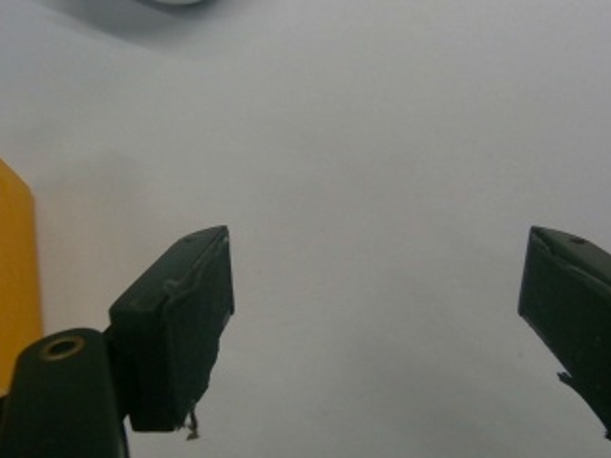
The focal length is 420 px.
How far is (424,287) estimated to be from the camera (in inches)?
6.45

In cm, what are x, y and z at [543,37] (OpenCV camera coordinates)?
(14.3, -11.5, 23.6)

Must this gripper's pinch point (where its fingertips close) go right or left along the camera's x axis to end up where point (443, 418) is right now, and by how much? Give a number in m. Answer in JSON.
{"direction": "right", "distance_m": 0.029}

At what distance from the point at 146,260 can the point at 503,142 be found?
0.175 meters

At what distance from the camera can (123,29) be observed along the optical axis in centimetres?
26.8

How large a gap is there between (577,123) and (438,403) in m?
0.159

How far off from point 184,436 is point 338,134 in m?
0.146

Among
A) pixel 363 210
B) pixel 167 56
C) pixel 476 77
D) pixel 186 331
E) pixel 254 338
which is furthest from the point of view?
pixel 167 56

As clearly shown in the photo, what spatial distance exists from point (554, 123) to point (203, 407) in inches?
8.17

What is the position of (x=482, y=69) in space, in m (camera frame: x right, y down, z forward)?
(0.100, -0.090, 0.225)

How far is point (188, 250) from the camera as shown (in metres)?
0.087

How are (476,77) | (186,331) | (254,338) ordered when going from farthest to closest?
(476,77)
(254,338)
(186,331)

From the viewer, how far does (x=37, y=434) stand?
52mm

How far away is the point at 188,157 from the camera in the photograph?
0.687ft

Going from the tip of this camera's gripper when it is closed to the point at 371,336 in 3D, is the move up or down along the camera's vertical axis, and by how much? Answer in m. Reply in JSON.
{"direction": "down", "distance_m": 0.035}

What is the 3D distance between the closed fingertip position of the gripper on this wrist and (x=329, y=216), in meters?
0.075

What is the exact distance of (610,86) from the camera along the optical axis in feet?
0.692

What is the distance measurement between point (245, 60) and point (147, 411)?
0.709ft

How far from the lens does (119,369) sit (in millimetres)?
69

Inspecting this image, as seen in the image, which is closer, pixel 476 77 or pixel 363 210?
pixel 363 210

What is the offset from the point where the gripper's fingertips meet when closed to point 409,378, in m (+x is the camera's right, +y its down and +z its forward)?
(0.019, 0.048, 0.036)

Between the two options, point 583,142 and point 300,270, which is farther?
point 583,142

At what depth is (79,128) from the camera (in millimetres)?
226

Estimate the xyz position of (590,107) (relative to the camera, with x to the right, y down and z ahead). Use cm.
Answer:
(15.0, -6.4, 20.4)

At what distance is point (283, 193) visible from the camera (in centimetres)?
19.3

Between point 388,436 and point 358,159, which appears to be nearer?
point 388,436
